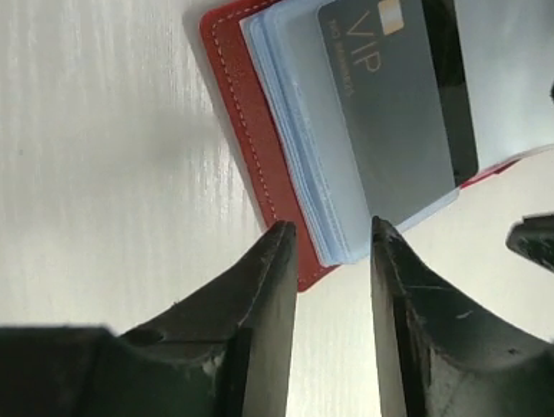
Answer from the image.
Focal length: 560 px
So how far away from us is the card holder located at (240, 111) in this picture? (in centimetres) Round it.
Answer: 17 cm
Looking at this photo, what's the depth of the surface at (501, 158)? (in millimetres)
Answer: 228 mm
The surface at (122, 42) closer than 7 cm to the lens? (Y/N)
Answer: N
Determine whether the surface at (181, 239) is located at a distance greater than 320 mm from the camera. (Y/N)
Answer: N
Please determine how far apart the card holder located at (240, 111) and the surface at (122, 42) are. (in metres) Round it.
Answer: 0.04 m
